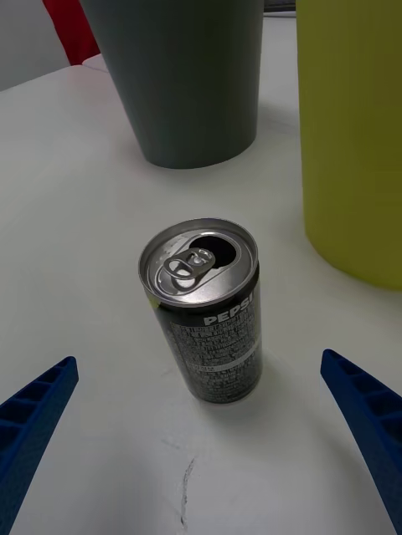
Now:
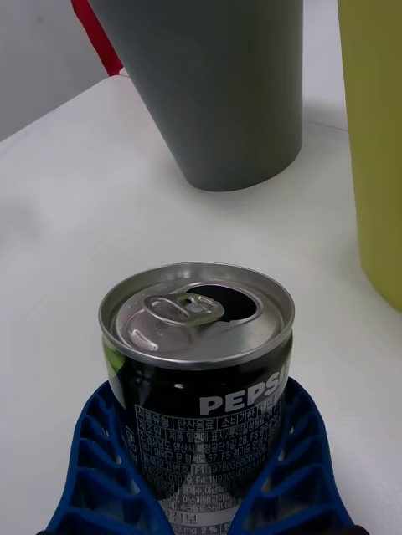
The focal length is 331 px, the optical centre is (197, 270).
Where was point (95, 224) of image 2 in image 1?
[51, 192]
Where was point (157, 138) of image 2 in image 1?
[119, 122]
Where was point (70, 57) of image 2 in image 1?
[29, 43]
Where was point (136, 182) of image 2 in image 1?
[96, 158]
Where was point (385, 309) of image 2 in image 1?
[324, 265]
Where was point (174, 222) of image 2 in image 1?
[133, 193]
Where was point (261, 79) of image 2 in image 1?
[224, 61]
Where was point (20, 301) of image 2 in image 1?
out of view
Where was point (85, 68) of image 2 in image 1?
[45, 57]
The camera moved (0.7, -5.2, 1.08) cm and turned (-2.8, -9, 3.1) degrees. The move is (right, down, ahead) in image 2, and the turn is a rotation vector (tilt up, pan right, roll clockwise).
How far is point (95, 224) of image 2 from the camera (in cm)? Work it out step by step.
Same point in image 1: (51, 192)
Lens distortion: small
With the camera's turn undone = (51, 192) rotated by (2.8, 9, -3.1) degrees = (104, 186)
Shift in y = 186 - 224 = -38 px
Pixels from centre = 186 - 270 = -84 px
Depth = (focal length * move down - pixels from centre * move ahead) / shift = (331 * (-5.2) - (-84) * 1.08) / (-38) = (-1721.2 - (-90.72)) / (-38) = -1630.48 / (-38) = 42.9 cm
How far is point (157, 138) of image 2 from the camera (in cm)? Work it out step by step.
Same point in image 1: (119, 122)
Lens distortion: small
With the camera's turn undone = (119, 122) rotated by (2.8, 9, -3.1) degrees = (163, 109)
Shift in y = 109 - 138 = -29 px
Pixels from centre = 109 - 270 = -161 px
Depth = (focal length * move down - pixels from centre * move ahead) / shift = (331 * (-5.2) - (-161) * 1.08) / (-29) = (-1721.2 - (-173.88)) / (-29) = -1547.32 / (-29) = 53.4 cm
